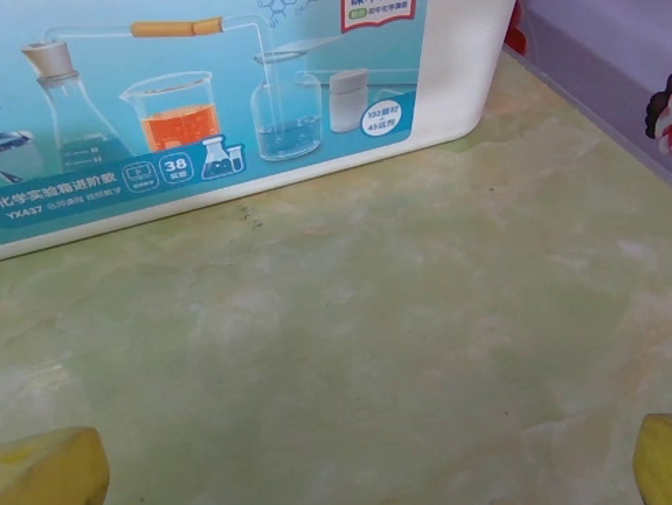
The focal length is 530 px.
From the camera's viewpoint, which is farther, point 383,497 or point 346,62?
point 346,62

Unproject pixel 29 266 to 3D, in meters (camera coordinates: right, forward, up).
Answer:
(-0.124, 0.220, -0.005)

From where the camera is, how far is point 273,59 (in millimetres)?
188

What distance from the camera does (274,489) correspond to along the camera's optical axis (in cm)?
15.9

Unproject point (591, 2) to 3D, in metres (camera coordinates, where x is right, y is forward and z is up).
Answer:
(0.168, 0.337, 0.165)

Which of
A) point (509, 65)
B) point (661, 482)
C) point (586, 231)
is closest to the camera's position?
point (661, 482)

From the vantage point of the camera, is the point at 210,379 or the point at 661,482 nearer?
the point at 661,482

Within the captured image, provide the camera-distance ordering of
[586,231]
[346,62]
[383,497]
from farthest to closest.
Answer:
1. [586,231]
2. [346,62]
3. [383,497]

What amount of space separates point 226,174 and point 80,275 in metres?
0.070

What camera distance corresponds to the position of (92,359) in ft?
0.625

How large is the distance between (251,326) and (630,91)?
28.7cm

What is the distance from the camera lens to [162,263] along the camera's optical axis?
21.9 centimetres

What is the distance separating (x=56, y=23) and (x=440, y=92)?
0.147m

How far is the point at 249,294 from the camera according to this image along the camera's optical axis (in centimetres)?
20.7

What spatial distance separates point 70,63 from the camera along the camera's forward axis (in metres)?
0.165

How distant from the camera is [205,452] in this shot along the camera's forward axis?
167mm

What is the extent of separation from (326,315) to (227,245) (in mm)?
55

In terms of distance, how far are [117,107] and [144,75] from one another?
0.015 metres

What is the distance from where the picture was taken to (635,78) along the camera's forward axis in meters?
0.323

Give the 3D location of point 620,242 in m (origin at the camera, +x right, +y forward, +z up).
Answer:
(0.119, 0.217, 0.004)

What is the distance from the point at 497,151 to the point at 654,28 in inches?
5.52

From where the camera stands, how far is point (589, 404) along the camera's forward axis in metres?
0.171

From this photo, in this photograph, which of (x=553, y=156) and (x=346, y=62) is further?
(x=553, y=156)
